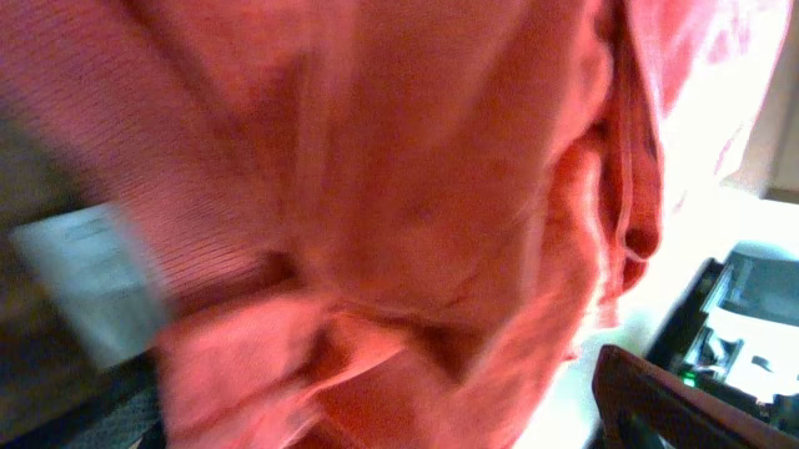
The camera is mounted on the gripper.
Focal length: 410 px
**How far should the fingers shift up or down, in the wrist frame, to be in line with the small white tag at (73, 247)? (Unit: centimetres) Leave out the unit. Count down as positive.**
-3.5

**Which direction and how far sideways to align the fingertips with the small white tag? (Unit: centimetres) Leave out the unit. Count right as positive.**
-6.0

